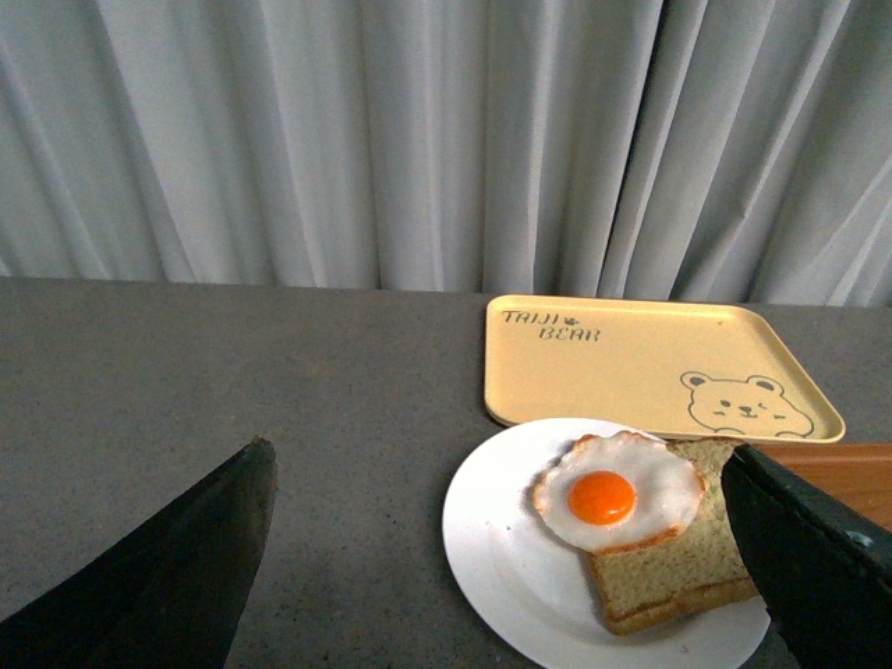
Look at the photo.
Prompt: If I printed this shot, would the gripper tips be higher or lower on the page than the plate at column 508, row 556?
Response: Higher.

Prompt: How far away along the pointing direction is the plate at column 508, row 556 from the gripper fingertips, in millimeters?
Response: 165 millimetres.

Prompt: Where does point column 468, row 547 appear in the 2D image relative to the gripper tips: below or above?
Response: Below.

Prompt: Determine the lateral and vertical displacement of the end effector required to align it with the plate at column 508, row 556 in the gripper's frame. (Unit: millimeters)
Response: Right by 32 millimetres, then down by 231 millimetres.

